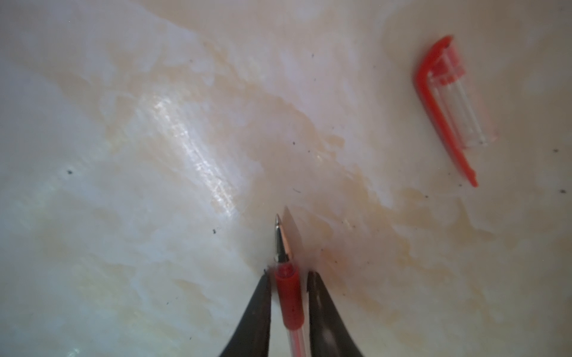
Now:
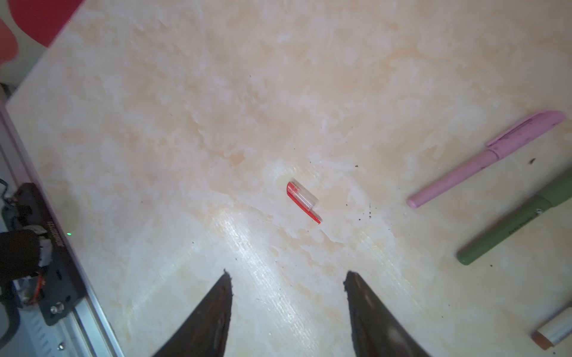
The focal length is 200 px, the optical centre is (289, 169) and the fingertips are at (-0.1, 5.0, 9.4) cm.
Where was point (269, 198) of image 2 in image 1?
[345, 84]
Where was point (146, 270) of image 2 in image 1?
out of view
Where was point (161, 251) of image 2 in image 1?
out of view
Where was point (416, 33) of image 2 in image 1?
out of view
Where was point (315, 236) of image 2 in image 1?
[438, 210]
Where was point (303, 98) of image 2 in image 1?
out of view
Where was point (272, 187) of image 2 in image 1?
[367, 45]
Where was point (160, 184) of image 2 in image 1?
out of view
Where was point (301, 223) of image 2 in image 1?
[418, 176]
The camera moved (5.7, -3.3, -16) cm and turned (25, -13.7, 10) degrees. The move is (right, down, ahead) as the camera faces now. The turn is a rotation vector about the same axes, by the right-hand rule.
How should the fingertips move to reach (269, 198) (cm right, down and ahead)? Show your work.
Match in image 1: (345, 84)
Lens distortion: small
Without the rotation = (345, 84) rotated by (-25, 13.7, -10) degrees = (385, 160)
Shift in x = 385 - 269 = 116 px
Pixels from centre = 385 - 289 = 96 px
Depth = (focal length × move right - pixels from centre × move ahead) / shift = (200 × 5.7 - 96 × (-16)) / 116 = (1140 - (-1536)) / 116 = 2676 / 116 = 23.1 cm
Right of the camera = (x - centre x) × depth / focal length = (269 - 289) × 23.1 / 200 = -2.3 cm
Down from the camera = (y - centre y) × depth / focal length = (198 - 169) × 23.1 / 200 = 3.3 cm
Offset = (right, down, depth) - fingertips = (-2.3, 3.3, 23.1) - (-0.1, 5.0, 9.4) = (-2.2, -1.7, 13.7) cm
Between the fingers? no
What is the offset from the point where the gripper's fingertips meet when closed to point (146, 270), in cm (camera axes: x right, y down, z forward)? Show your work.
Match in image 1: out of view, so can't triangulate
Depth ≈ 26.1 cm
Right of the camera ≈ -18.7 cm
Down from the camera ≈ 12.3 cm
Offset = (right, down, depth) - fingertips = (-18.7, 12.3, 26.1) - (-0.1, 5.0, 9.4) = (-18.6, 7.3, 16.7) cm
Between the fingers? no
